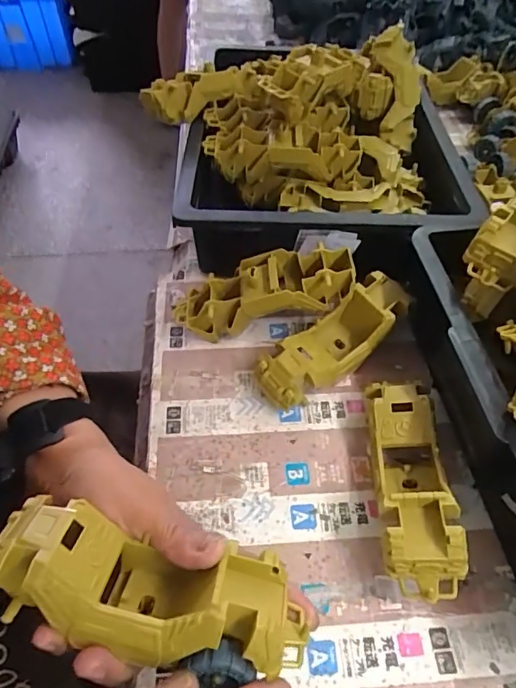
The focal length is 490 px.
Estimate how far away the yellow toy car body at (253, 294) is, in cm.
48.0
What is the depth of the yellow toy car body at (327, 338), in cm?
46.0
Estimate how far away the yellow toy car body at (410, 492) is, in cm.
38.0
